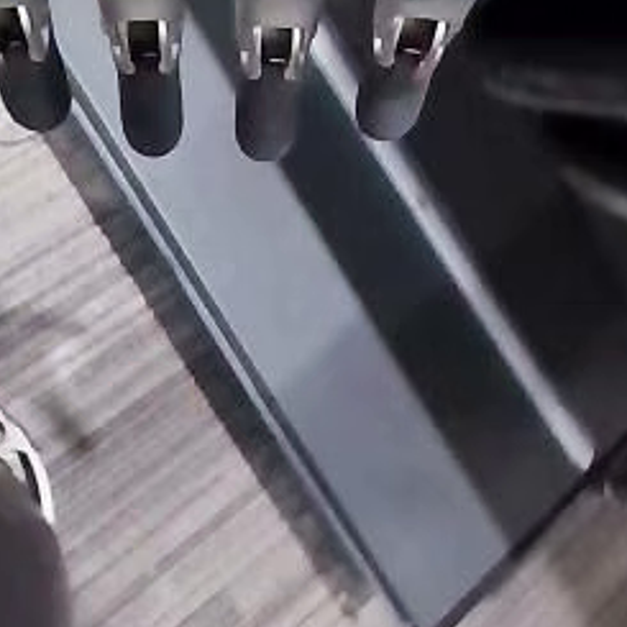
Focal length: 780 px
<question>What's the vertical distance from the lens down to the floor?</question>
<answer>0.634m</answer>
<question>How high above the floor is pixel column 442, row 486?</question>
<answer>0.153m</answer>
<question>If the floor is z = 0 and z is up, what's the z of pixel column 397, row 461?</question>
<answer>0.153m</answer>
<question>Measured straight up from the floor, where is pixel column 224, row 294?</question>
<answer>0.149m</answer>
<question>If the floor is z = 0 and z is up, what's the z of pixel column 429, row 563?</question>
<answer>0.153m</answer>
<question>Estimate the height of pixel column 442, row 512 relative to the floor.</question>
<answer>0.153m</answer>
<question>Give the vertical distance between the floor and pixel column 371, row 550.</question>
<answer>0.153m</answer>
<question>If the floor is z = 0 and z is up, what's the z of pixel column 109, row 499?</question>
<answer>0.000m</answer>
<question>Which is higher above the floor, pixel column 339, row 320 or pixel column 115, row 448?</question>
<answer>pixel column 339, row 320</answer>
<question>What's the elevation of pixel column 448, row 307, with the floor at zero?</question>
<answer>0.153m</answer>
